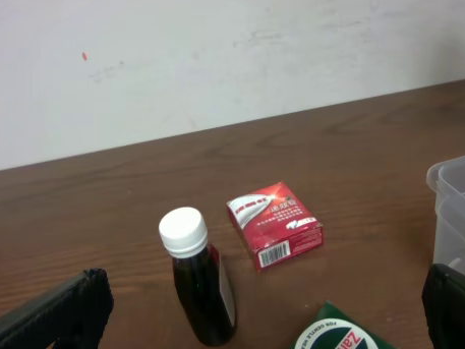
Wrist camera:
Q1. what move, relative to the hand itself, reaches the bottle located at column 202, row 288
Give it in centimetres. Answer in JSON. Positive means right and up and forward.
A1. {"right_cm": -3.9, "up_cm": -10.6, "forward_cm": 9.9}

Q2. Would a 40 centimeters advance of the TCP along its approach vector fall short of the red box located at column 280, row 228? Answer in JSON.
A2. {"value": false}

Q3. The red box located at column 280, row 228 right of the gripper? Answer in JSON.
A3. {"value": true}

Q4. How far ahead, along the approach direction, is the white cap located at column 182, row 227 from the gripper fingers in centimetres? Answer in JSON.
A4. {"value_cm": 10.9}

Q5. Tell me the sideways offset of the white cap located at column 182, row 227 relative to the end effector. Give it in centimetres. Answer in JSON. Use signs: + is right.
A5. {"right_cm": -5.0}

